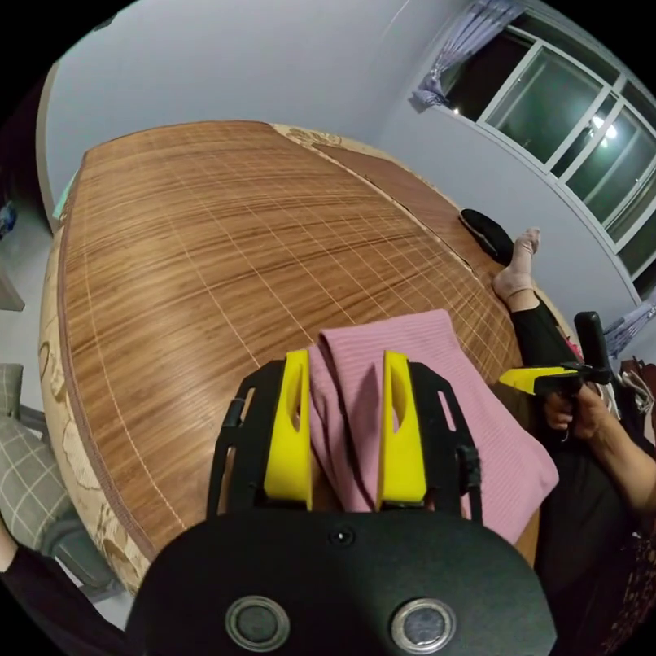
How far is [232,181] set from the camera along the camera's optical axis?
1.419ft

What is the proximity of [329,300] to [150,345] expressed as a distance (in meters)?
0.224

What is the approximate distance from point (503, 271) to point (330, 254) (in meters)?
0.603

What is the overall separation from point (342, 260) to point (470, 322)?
0.293m

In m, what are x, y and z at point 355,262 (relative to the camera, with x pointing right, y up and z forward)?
(0.046, 0.114, 0.390)

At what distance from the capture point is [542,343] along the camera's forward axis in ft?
1.407

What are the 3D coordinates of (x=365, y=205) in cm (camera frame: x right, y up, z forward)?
(9.5, 32.5, 56.1)

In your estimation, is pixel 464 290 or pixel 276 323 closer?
pixel 276 323

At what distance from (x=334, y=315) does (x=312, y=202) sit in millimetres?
317

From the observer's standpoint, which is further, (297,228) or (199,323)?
(297,228)

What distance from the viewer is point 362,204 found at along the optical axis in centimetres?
55.9

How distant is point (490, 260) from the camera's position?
0.768 metres

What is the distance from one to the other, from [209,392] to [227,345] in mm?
54

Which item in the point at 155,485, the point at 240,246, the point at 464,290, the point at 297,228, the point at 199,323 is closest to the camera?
the point at 155,485

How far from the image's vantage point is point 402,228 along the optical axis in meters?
0.560

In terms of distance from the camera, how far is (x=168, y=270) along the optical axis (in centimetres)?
25.0

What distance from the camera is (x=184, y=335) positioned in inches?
8.41

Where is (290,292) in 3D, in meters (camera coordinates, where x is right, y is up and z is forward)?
(-0.049, 0.046, 0.297)

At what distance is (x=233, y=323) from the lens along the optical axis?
0.243 metres

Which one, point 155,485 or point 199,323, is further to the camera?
point 199,323

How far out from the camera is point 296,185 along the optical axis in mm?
507

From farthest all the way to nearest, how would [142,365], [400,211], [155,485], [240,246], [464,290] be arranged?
[400,211], [464,290], [240,246], [142,365], [155,485]

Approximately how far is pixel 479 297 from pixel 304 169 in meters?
0.604
